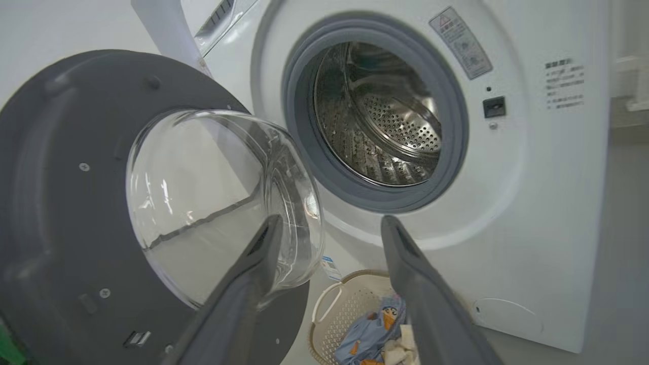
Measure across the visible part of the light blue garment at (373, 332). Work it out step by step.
Real size ≈ 6.6 cm
Endpoints: (356, 321), (386, 341)
Apparent size = √((386 - 356)² + (341 - 321)²) = 36 px
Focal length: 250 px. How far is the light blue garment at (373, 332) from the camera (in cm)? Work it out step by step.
Depth = focal length · real size / apparent size = 250 · 6.6 / 36 = 45.8 cm
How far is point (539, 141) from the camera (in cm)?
24.7
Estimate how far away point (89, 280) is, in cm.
17.0
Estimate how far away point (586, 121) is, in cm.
21.6
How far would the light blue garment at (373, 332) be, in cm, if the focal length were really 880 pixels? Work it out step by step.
Depth = focal length · real size / apparent size = 880 · 6.6 / 36 = 161.3 cm
